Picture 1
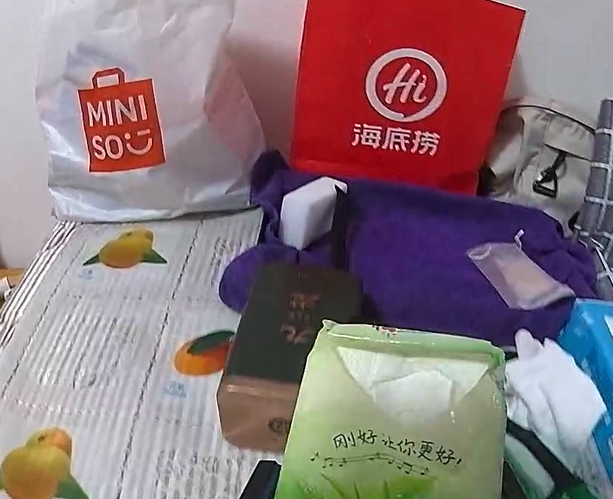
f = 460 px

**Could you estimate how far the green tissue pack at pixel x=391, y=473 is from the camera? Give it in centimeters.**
8.9

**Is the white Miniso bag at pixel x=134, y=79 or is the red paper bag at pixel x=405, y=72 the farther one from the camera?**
red paper bag

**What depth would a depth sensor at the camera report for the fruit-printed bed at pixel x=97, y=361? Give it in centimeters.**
32.6

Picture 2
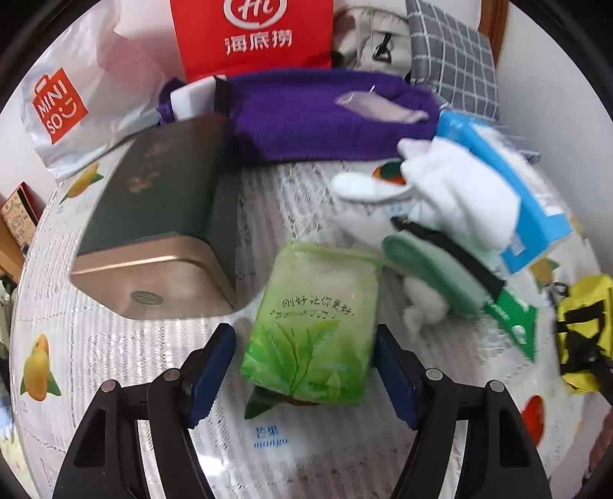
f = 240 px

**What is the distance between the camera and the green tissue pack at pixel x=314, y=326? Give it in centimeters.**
9.7

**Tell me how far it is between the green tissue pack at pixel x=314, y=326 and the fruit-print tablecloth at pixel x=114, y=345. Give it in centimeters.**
13.2

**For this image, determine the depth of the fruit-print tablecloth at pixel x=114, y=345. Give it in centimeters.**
11.2

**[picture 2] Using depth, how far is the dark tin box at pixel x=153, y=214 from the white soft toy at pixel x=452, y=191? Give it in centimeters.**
15.5

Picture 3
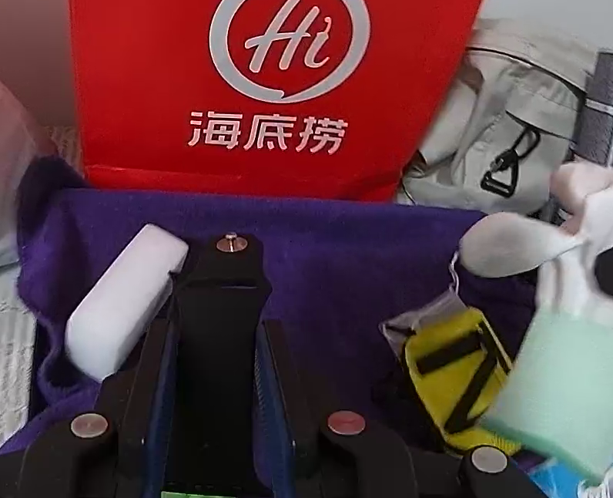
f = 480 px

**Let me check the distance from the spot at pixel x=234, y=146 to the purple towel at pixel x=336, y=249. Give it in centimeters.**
11.3

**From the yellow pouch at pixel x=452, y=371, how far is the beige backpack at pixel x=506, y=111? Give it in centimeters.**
19.5

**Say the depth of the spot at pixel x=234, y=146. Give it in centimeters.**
27.9

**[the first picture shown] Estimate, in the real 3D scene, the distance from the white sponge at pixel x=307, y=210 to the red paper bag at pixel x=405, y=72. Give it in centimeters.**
18.5

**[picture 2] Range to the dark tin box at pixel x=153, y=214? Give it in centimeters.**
8.1

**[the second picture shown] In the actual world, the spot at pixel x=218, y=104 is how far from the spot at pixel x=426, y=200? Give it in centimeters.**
23.4

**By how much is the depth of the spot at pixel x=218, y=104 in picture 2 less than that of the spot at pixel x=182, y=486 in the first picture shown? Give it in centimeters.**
4.2

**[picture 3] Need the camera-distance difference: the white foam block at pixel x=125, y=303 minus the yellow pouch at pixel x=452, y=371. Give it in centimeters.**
-7.0

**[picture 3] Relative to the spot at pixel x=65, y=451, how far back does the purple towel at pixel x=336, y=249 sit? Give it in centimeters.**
28.0

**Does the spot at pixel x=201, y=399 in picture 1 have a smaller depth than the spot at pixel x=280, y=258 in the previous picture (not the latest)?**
no

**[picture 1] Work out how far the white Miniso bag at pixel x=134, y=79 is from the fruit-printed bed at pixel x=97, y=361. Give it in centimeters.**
24.0

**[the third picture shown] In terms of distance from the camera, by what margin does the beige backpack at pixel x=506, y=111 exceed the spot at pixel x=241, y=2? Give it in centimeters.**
12.9

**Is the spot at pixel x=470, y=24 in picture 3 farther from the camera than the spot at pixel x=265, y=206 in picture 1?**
no

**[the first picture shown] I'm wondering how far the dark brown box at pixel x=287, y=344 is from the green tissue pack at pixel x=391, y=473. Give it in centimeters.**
18.3

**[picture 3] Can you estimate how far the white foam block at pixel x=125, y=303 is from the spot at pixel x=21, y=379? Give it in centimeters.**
8.9

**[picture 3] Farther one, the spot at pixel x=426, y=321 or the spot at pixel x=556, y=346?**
spot at pixel x=426, y=321

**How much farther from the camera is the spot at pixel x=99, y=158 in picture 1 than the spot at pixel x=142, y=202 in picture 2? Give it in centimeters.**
33.4

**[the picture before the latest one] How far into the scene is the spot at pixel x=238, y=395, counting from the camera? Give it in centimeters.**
10.4

